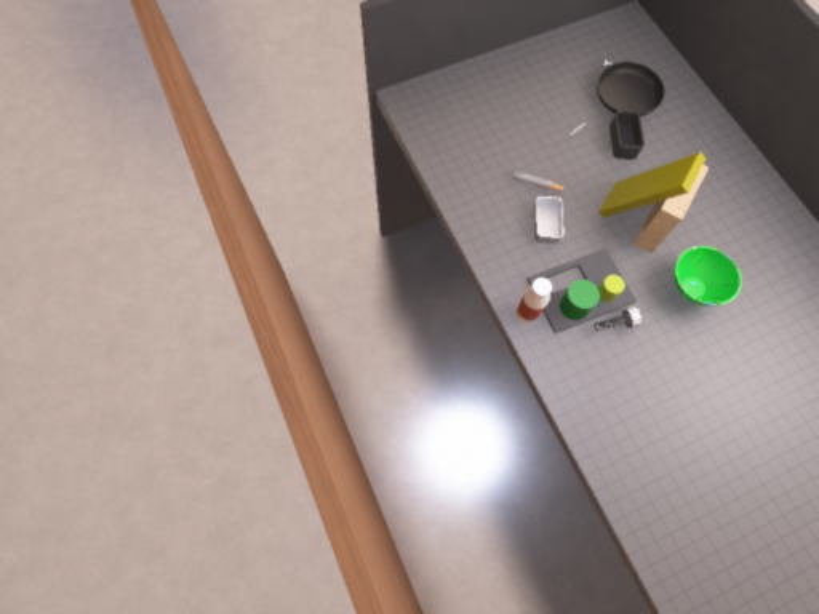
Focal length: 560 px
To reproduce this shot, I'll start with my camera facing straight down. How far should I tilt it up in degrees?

22 degrees

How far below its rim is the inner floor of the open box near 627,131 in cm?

3.4 cm

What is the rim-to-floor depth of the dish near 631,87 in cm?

2.0 cm

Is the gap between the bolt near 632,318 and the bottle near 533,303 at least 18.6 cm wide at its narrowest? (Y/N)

N

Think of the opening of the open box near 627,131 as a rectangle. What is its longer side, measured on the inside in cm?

8.6 cm

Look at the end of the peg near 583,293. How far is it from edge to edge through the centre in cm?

5.5 cm

